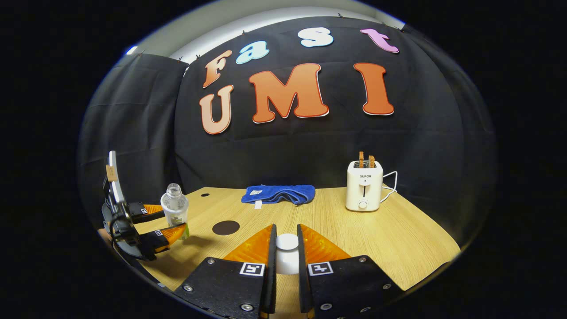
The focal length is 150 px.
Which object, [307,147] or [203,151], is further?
[203,151]

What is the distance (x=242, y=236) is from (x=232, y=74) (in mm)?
922

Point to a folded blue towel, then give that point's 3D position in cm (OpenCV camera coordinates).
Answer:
(277, 194), at (-3.0, 15.5, 61.2)

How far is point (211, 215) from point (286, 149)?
47.8cm

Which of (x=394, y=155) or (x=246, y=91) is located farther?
(x=246, y=91)

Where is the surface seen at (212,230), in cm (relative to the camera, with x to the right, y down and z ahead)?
(-24.0, 25.4, 38.1)

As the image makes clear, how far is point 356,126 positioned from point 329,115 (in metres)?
0.127

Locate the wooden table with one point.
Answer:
(398,235)

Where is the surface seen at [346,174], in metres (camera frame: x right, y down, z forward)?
(0.283, 0.058, 0.610)

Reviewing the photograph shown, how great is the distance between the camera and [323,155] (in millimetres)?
620

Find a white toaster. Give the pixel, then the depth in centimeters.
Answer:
(364, 189), 37.7 centimeters

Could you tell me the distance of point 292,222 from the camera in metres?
0.419

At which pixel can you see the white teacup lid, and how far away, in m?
(287, 250), 0.108 m

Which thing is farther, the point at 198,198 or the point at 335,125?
the point at 198,198

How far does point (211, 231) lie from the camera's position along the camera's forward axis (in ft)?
1.209

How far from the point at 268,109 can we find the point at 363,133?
1.502 ft

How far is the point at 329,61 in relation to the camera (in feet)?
1.553

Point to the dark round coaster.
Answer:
[225, 227]

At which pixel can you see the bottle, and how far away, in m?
(174, 207), 0.191 m

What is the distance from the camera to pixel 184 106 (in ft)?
2.759

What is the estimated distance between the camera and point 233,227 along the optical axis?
0.403 meters

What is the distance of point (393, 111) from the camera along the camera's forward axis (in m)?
0.426

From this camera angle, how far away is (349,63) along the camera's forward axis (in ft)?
1.442
